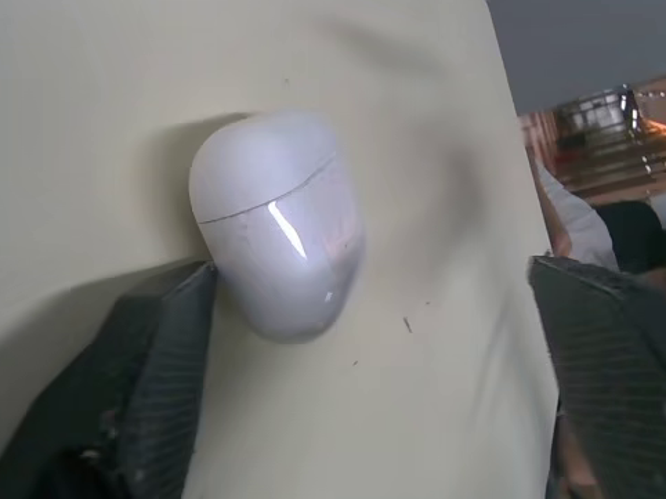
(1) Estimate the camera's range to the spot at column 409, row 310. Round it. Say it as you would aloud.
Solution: eighteen centimetres
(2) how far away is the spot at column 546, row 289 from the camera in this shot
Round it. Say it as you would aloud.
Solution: ten centimetres
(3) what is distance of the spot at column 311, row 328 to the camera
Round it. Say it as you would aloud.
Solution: ten centimetres
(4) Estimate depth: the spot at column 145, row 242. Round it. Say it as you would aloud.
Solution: nine centimetres
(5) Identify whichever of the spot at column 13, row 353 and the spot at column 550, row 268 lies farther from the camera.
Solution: the spot at column 550, row 268
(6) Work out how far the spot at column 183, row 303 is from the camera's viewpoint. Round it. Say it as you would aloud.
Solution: eight centimetres
